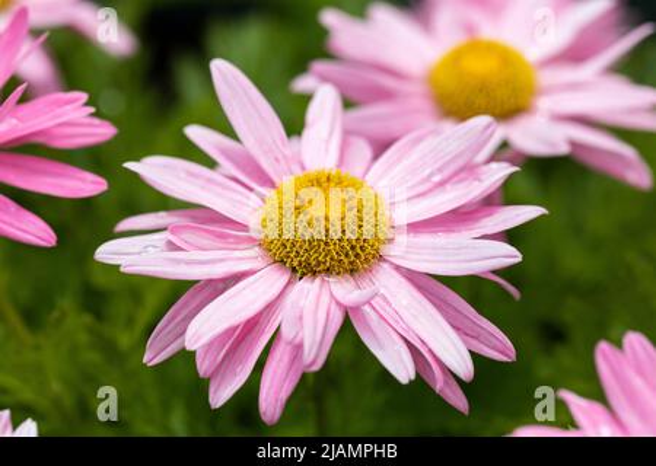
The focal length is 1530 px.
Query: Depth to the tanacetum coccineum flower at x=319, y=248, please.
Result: 23.3 cm
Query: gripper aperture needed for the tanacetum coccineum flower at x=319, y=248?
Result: 6.3 cm
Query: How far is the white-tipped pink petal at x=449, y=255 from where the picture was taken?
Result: 22.5 cm
